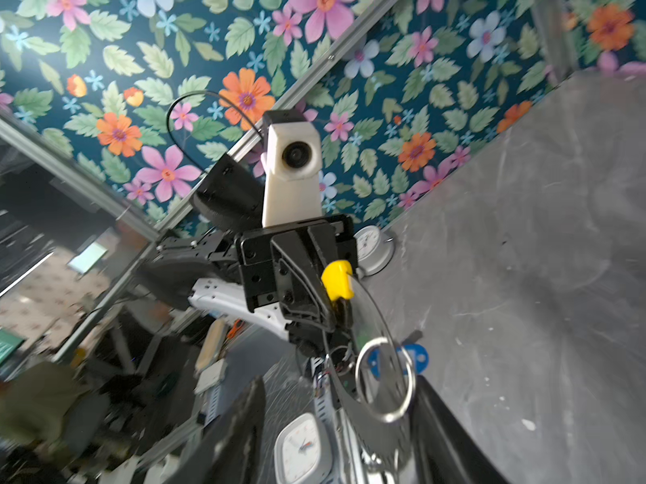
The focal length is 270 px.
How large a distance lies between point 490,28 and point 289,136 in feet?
2.31

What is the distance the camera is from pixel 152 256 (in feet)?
1.56

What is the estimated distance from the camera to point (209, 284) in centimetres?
49.1

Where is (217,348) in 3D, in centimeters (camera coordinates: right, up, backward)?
(-33.9, -32.3, -90.6)

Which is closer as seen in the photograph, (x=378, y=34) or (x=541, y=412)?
(x=541, y=412)

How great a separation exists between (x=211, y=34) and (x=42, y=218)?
59.8cm

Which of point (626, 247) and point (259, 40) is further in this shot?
point (259, 40)

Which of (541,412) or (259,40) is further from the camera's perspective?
(259,40)

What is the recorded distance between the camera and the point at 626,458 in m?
0.26

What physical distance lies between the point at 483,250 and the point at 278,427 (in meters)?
0.52

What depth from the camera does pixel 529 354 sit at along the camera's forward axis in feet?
1.17

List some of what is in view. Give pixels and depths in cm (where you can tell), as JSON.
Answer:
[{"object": "blue tag", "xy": [417, 356]}, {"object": "round white clock", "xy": [372, 251], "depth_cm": 63.6}]

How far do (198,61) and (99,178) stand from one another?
0.35 meters

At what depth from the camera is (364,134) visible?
68.4 centimetres

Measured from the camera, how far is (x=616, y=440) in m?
0.27

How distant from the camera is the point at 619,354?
11.75 inches

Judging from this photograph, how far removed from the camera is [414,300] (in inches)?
20.98

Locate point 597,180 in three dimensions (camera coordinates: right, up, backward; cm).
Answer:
(45.0, 9.5, -42.4)
